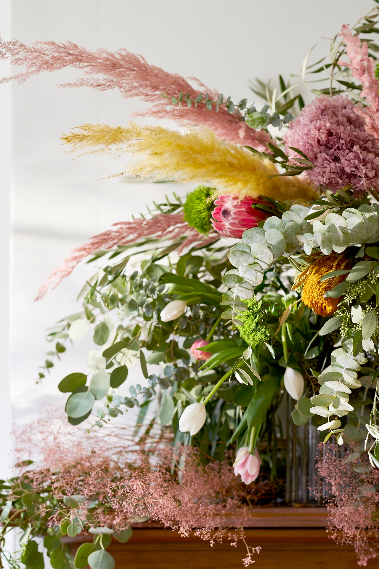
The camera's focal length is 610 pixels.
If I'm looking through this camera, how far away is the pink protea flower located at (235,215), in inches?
Approx. 38.5 in.
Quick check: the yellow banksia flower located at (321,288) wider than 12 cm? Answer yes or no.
No.
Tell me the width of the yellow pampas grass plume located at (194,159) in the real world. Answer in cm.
Approx. 8.1 cm.
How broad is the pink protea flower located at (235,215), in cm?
Approx. 7.0 cm.
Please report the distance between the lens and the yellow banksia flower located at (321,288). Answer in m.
Approx. 0.915 m.
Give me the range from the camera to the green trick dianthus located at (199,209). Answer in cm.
Approx. 109.4 cm.
